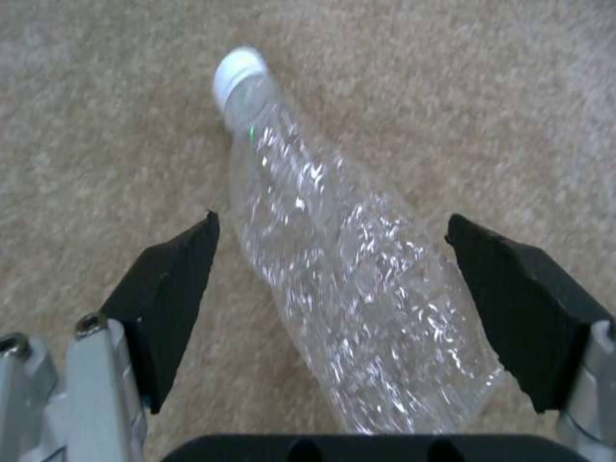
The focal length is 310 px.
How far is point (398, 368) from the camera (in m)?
0.151
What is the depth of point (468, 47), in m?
0.241
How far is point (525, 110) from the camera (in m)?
0.217
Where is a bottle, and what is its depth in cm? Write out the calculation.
Pixel: (379, 315)
Opposite edges: (268, 284), (407, 205)
Span in the image = sqrt((407 - 268)**2 + (284 - 205)**2) = 160 px
Real span ~ 9.0 cm
Depth = focal length * real span / span in the image = 310 * 9.0 / 160 = 17.4 cm
